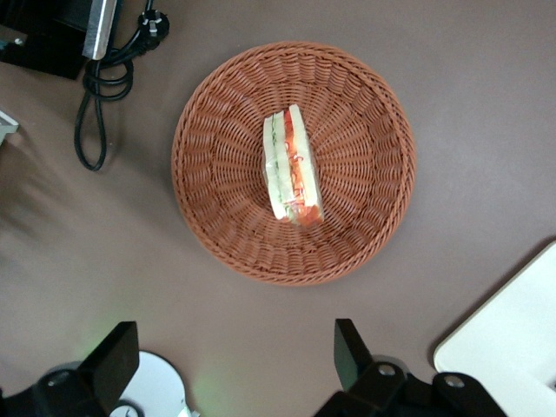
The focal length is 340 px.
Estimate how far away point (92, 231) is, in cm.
50.7
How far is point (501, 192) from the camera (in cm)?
43.9
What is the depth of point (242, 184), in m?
0.45
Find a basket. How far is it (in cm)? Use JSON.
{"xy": [217, 217], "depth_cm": 45.5}
